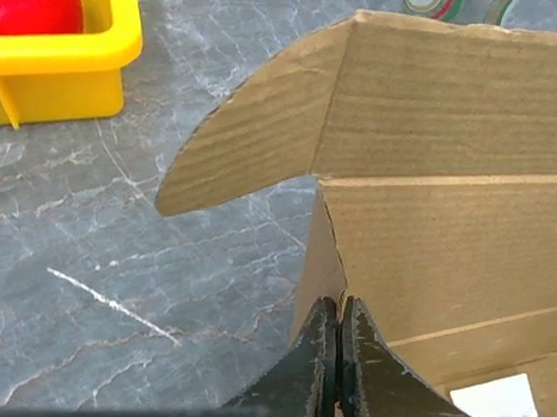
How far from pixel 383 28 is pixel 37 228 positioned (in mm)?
223

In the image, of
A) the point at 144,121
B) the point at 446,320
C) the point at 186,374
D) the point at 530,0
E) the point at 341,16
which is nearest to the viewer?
the point at 446,320

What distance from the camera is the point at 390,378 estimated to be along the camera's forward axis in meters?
0.090

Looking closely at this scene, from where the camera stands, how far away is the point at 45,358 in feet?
0.798

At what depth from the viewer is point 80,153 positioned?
29.6cm

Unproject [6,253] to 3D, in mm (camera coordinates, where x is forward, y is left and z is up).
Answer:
(266, 122, -21)

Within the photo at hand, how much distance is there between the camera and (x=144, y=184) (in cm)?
29.1

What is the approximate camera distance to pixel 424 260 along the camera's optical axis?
16.6cm

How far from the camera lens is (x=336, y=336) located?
120mm

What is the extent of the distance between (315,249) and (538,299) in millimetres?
108

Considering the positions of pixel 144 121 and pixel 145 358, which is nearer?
pixel 145 358

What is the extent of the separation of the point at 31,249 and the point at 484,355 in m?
0.213

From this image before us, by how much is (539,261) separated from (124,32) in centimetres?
19.9

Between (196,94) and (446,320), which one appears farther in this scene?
(196,94)

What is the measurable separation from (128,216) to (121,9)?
9.5 cm

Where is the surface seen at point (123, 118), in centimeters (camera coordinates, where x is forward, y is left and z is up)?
(31.1, 8.2, 4.7)

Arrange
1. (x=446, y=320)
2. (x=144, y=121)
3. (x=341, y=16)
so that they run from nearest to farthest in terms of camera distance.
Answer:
1. (x=446, y=320)
2. (x=144, y=121)
3. (x=341, y=16)

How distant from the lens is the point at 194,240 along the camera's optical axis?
0.278 metres

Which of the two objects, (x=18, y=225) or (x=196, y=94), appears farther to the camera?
(x=196, y=94)

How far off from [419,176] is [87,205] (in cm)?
19.5

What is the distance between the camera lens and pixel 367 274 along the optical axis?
16.6cm

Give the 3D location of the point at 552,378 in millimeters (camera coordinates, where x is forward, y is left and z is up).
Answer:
(255, -136, -85)

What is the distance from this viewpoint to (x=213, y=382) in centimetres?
24.4
